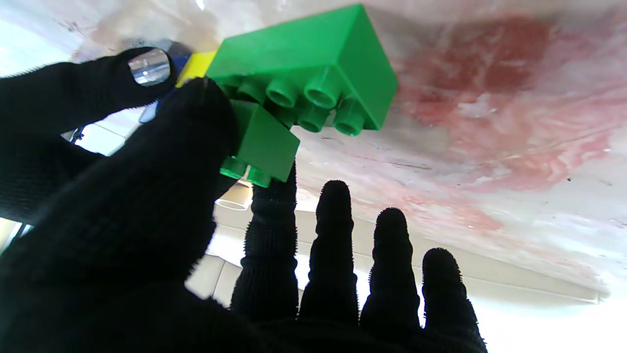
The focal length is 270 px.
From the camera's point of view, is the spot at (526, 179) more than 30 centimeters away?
nope
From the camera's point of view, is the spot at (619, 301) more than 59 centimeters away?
nope
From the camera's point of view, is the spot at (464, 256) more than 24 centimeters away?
yep
